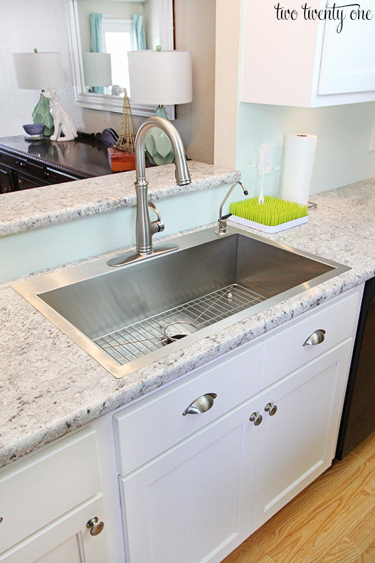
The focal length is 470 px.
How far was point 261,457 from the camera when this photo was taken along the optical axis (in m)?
1.30

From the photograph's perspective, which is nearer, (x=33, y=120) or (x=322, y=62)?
(x=322, y=62)

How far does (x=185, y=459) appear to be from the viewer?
106 cm

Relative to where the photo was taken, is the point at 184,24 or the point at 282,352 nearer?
the point at 282,352

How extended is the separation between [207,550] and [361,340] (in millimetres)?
761

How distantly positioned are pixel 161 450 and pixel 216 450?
0.64 feet

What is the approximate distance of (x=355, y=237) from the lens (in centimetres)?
159

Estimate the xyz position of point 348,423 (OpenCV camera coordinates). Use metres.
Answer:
(0.55, 0.49, 1.62)

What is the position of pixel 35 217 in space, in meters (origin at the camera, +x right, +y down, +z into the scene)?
(-0.41, -0.17, 1.27)

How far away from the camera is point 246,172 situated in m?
1.77

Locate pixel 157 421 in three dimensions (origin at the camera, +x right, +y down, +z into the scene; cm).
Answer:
(-6, 29, 96)

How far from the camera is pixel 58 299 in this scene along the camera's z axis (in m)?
1.24

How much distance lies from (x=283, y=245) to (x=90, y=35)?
2.47 metres

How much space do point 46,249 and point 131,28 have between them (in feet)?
6.17

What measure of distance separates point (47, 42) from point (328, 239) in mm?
3170

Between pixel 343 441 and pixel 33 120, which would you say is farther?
pixel 33 120

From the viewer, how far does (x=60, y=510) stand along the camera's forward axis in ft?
2.83

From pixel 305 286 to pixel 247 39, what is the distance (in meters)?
0.86

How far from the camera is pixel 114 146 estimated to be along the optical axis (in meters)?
2.43

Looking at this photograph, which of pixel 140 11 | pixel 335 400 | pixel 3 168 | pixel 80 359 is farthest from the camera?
pixel 3 168

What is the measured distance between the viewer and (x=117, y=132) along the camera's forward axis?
10.1 feet

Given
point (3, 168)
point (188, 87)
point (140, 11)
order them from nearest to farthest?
point (188, 87), point (140, 11), point (3, 168)

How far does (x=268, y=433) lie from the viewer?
129 centimetres
